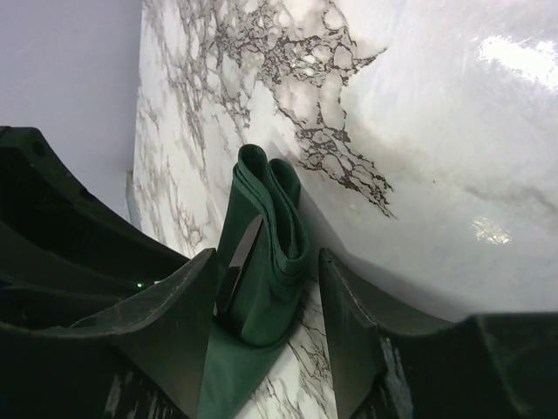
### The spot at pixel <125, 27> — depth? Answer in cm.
54.8 cm.

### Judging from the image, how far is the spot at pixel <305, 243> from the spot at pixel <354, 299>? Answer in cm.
5.5 cm.

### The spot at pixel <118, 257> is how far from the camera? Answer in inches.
7.9 in.

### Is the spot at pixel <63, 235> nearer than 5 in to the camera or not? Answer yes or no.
No.

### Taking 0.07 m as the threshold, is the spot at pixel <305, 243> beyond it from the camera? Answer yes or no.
Yes.

